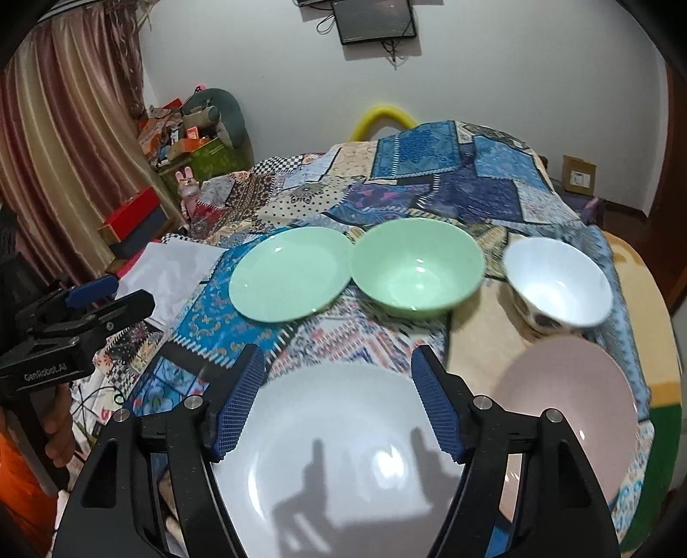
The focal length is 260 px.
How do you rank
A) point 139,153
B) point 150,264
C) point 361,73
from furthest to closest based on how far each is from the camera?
point 139,153, point 361,73, point 150,264

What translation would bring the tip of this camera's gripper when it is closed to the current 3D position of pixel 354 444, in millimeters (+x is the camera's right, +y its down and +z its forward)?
(14, 90, 55)

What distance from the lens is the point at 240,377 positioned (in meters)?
0.089

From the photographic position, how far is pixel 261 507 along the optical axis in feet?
0.484

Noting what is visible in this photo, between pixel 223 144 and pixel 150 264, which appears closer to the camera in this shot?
pixel 150 264

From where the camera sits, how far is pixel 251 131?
1.515 m

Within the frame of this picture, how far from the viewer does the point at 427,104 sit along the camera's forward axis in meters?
1.149

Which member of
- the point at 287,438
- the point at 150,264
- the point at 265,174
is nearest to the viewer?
the point at 287,438

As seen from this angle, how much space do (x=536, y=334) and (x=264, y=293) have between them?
33.8cm

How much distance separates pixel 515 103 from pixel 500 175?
1.090 meters

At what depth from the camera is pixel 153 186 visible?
1332mm

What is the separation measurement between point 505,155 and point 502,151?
0.016 meters

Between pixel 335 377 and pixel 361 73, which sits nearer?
pixel 335 377

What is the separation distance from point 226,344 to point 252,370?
9.18 inches

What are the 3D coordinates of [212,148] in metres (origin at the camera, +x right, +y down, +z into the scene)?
(-0.751, -0.836, 1.340)

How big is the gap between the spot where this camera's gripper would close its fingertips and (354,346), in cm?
12.6

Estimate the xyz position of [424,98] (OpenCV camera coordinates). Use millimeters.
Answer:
(487, -1018, 1125)

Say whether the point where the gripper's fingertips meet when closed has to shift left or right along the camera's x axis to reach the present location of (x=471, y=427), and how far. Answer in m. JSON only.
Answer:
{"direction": "right", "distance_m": 0.041}

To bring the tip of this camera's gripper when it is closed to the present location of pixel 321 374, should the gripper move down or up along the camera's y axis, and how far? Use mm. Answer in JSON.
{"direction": "down", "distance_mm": 40}

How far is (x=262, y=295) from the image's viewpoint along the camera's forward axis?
0.351 meters

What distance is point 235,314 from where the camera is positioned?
34.0 centimetres

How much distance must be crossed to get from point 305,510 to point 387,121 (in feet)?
5.302

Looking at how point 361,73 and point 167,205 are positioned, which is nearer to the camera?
point 361,73

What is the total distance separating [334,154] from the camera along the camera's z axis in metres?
0.799

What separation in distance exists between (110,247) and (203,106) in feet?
3.598

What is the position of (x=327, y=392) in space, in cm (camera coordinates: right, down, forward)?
(-0.7, 9.1, 21.3)

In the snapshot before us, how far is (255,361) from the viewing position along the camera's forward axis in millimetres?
104
